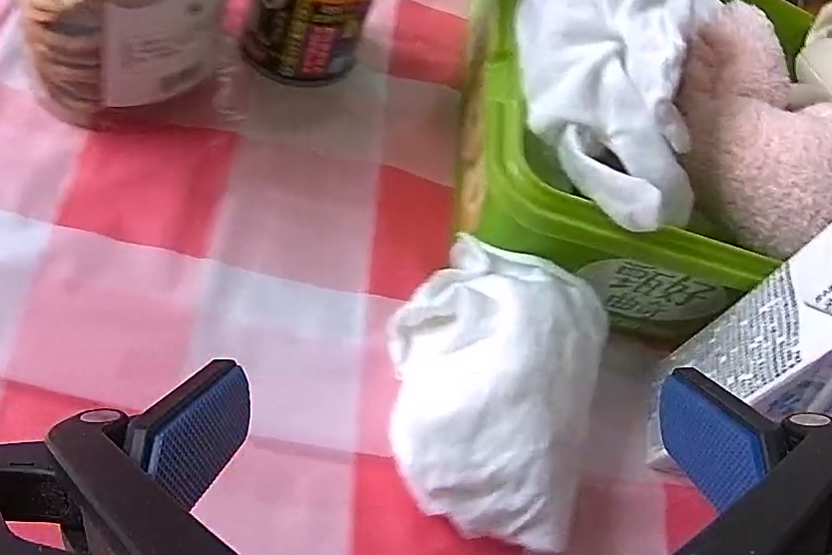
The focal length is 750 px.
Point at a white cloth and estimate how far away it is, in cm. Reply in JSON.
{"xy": [497, 344], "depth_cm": 20.3}
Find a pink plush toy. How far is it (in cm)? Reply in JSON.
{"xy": [773, 174], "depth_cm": 22.9}
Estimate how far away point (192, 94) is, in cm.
27.2
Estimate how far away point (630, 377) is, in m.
0.264
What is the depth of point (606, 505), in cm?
23.0
